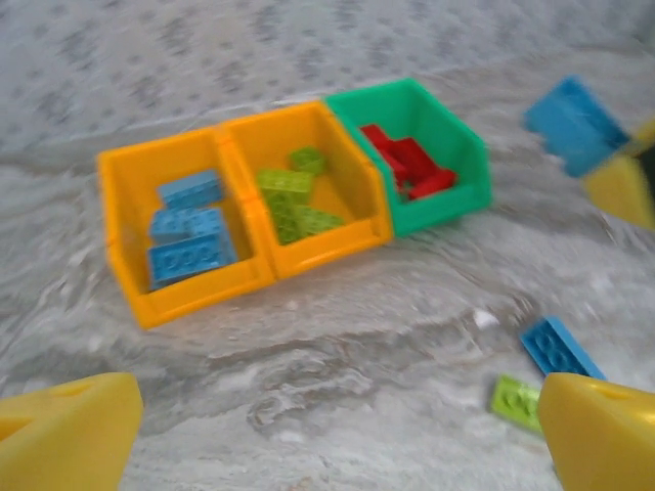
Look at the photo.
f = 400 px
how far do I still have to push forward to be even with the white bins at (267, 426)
I'd need a view that shows the white bins, and this one doesn't.
